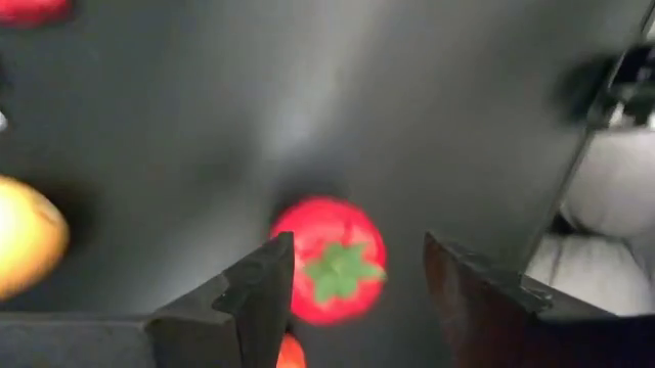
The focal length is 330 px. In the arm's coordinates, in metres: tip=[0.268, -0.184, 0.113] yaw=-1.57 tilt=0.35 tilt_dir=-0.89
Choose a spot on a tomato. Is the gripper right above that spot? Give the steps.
Tomato: at (340, 275)
Spot straight below the gripper: (308, 201)
Gap right in the image ≈ 0.009 m
Gap up in the image ≈ -0.033 m
Image right, in the arm's axes = (cos(yaw), sin(yaw)) = (cos(-1.57), sin(-1.57)) = (0.001, -1.000)
Image up, in the arm's axes = (-sin(yaw), cos(yaw)) = (1.000, 0.001)
Move = gap right · image right + gap up · image up = 0.009 · (0.001, -1.000) + (-0.033) · (1.000, 0.001) = (-0.033, -0.009) m
Goal = tip + move = (0.268, -0.184) + (-0.033, -0.009) = (0.235, -0.193) m
Distance to move = √((-0.033)² + (-0.009)²) = 0.034 m
Lined up (within 0.02 m)? 0.034 ≥ 0.02, so no
